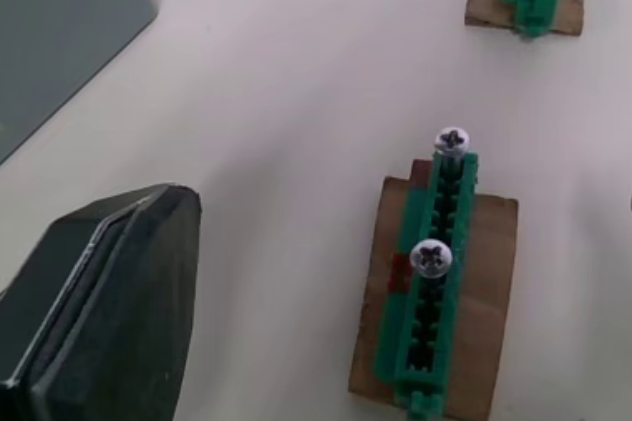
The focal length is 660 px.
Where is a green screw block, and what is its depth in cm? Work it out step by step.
Pixel: (415, 342)
Opposite edges: (406, 407), (442, 160)
Span in the image = √((442 − 406)² + (407 − 160)²) = 250 px
True span ≈ 4.0 cm
Distance from the camera = focal length × true span / span in the image = 660 × 4.0 / 250 = 10.6 cm
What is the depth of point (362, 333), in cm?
10.9
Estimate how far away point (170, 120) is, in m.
0.144
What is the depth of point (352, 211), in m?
0.126
